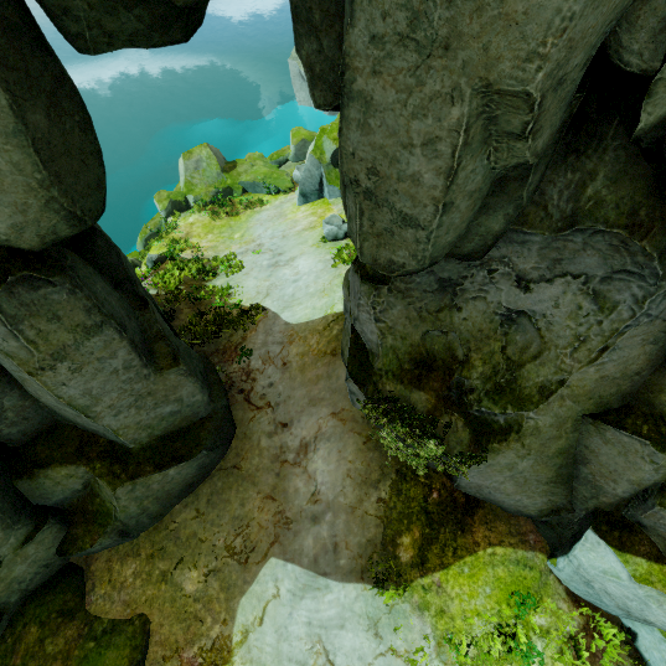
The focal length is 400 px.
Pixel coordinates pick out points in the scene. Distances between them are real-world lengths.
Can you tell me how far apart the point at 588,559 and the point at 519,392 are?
339 centimetres

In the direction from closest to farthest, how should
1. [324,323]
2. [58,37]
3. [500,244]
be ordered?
[500,244] < [324,323] < [58,37]

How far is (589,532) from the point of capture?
691cm

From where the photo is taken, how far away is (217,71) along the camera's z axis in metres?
68.2

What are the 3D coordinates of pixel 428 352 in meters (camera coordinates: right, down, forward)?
(1.73, 0.35, 7.20)

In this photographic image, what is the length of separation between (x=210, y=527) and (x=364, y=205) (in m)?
9.26

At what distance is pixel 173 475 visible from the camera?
32.9 ft

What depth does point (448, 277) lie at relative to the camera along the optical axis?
6.32 metres

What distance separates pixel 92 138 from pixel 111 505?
26.9 feet

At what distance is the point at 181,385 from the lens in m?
9.73

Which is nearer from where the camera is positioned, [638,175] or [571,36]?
[571,36]

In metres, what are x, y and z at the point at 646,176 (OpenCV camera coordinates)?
(3.42, -1.71, 4.28)

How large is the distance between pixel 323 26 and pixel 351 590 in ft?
35.0

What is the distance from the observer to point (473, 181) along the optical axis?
395 cm

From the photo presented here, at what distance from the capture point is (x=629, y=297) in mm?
5248

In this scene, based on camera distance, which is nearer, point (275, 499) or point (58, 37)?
point (275, 499)

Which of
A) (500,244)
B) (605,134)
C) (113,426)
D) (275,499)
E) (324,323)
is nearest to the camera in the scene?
(605,134)

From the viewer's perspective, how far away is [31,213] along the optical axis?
17.6ft

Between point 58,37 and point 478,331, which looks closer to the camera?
point 478,331

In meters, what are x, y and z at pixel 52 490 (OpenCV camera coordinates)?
(-6.61, 3.70, 9.46)

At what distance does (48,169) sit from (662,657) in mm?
12779

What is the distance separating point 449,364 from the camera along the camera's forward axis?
23.5 feet

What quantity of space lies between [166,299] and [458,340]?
10.8m
